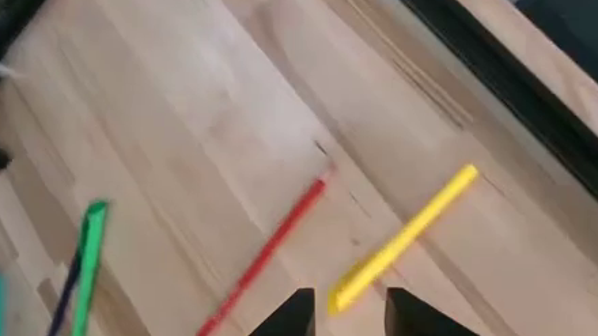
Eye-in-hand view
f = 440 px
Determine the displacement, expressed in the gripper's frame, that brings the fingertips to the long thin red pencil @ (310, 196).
left 13mm, down 35mm, forward 215mm

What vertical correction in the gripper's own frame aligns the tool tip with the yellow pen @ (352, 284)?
down 86mm

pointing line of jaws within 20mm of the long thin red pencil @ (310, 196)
nope

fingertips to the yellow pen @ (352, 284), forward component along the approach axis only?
approximately 176mm

